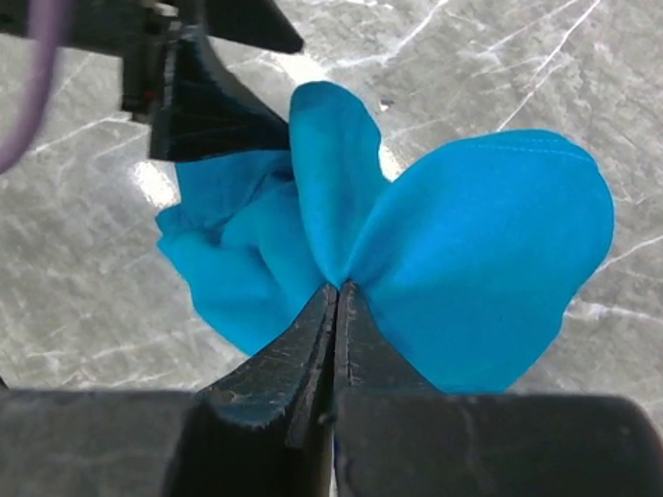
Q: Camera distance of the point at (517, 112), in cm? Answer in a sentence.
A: Looking through the camera, the point at (517, 112) is about 43 cm away.
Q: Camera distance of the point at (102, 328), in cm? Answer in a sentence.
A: Looking through the camera, the point at (102, 328) is about 49 cm away.
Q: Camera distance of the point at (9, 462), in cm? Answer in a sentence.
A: Looking through the camera, the point at (9, 462) is about 3 cm away.
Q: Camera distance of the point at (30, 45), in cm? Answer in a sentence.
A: Looking through the camera, the point at (30, 45) is about 52 cm away.
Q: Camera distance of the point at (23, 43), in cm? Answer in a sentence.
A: Looking through the camera, the point at (23, 43) is about 52 cm away.
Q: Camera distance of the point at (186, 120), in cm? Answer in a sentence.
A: Looking through the camera, the point at (186, 120) is about 28 cm away.
